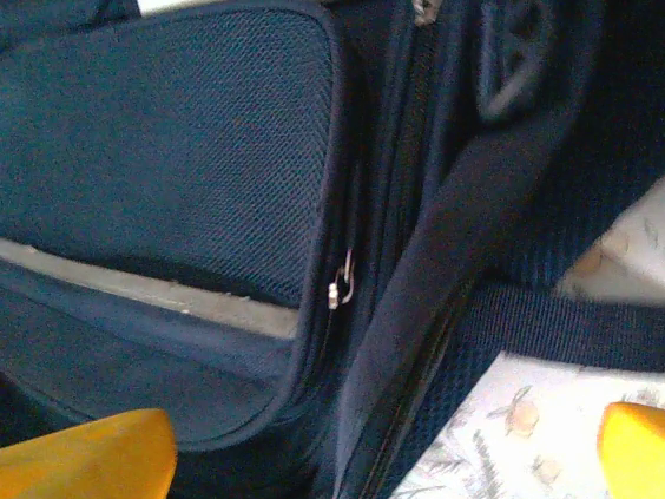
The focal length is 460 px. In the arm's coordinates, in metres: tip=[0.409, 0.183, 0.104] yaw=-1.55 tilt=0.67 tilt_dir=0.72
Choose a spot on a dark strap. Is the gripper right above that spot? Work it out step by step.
Dark strap: pixel (590, 327)
Where the gripper would land: (484, 364)
Gap right in the picture ≈ 0.034 m
Gap up in the picture ≈ 0.014 m
Picture right, in the arm's axes = (cos(yaw), sin(yaw)) = (cos(-1.55), sin(-1.55)) = (0.021, -1.000)
Picture up, in the arm's axes = (-sin(yaw), cos(yaw)) = (1.000, 0.021)
Move = gap right · picture right + gap up · picture up = 0.034 · (0.021, -1.000) + 0.014 · (1.000, 0.021) = (0.015, -0.034) m
New position = tip + move = (0.409, 0.183) + (0.015, -0.034) = (0.424, 0.149) m
Length of the move = √(0.015² + (-0.034)²) = 0.037 m
Lined up (within 0.02 m)? 0.037 ≥ 0.02, so no
